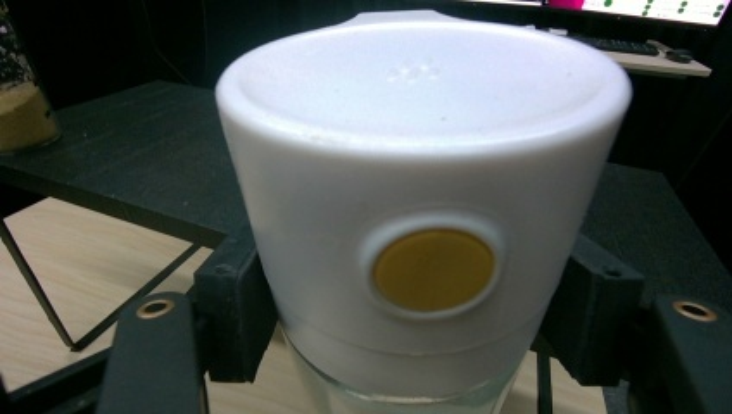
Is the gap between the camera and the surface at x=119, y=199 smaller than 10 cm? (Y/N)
N
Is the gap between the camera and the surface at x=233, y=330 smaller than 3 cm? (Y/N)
N
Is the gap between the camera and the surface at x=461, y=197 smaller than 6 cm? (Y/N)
Y
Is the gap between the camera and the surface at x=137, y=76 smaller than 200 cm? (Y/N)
Y
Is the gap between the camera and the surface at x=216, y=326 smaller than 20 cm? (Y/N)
Y
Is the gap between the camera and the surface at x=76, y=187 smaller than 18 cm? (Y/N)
N
